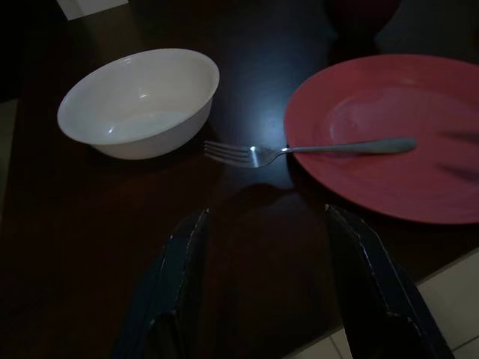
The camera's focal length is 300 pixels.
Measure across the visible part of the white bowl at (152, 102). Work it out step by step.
Actual span ≈ 14.2 cm
Edges: (63, 132), (219, 80)
Apparent span = √((219 - 63)² + (132 - 80)²) = 164 px
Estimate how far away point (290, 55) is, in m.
0.375
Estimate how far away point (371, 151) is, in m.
0.246
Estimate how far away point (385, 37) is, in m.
0.365
